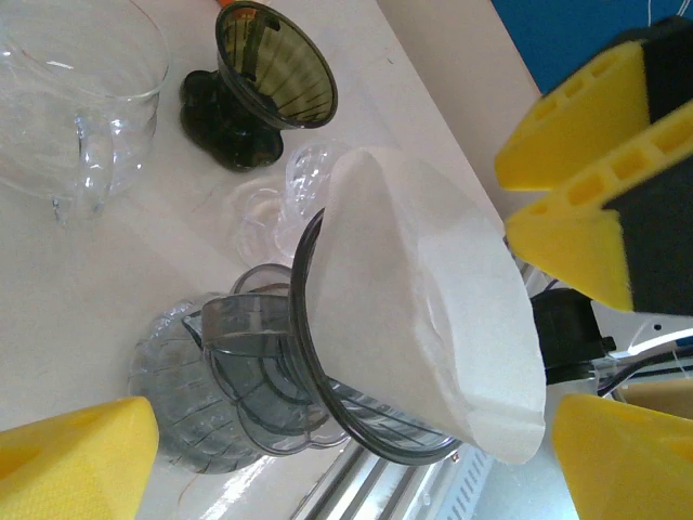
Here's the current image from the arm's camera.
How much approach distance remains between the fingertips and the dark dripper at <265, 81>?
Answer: 323 millimetres
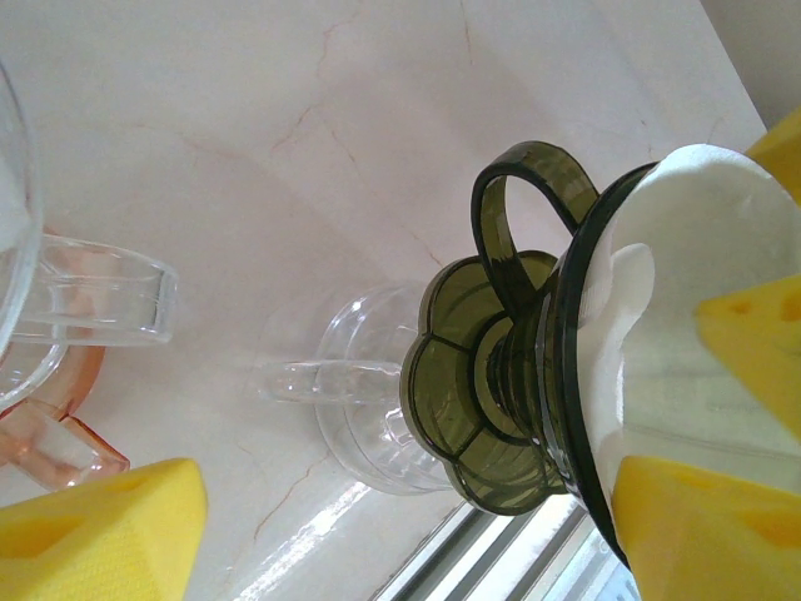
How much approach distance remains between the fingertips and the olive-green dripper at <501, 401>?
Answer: 69 millimetres
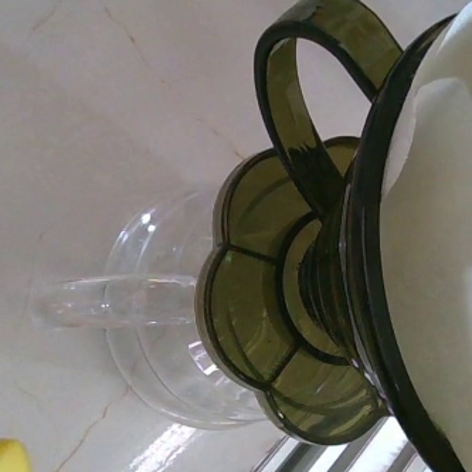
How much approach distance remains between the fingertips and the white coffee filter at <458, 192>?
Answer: 14 millimetres
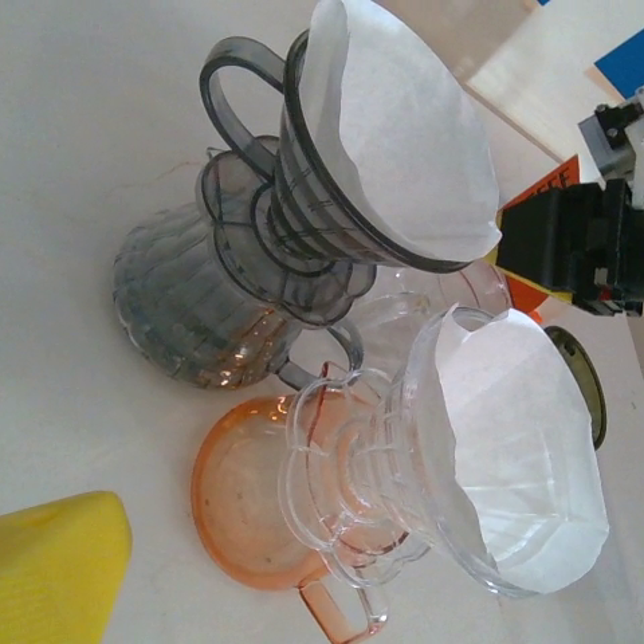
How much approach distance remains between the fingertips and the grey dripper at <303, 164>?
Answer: 106 millimetres
